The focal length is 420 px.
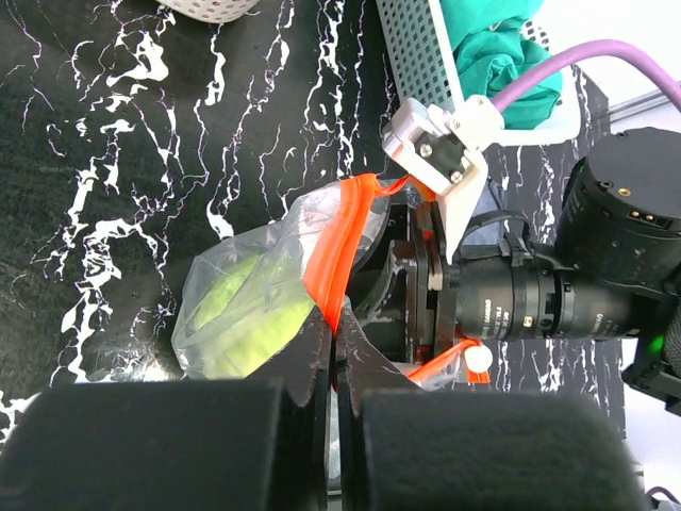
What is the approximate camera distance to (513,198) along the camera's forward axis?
0.620 metres

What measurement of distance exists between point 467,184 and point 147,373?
9.99 inches

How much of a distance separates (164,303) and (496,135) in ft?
0.836

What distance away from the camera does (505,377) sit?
55.0 cm

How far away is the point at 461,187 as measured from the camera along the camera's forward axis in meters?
0.194

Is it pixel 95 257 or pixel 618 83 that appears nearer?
pixel 95 257

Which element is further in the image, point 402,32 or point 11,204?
point 402,32

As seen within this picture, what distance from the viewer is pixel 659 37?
0.746 metres

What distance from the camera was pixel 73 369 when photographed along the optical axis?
10.70 inches

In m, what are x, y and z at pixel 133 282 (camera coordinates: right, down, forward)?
(-0.152, 0.017, 0.300)

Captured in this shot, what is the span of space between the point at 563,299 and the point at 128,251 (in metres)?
0.286

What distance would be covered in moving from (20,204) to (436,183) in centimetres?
26.3

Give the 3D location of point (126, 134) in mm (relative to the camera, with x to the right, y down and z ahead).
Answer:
(-162, -94, 309)

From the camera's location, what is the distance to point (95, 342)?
0.922 feet

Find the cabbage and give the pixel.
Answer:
[247, 311]

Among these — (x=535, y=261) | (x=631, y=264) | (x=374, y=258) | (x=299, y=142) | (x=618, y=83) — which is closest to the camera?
(x=631, y=264)

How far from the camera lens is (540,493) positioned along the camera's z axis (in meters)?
0.030

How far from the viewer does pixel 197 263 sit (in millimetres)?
325
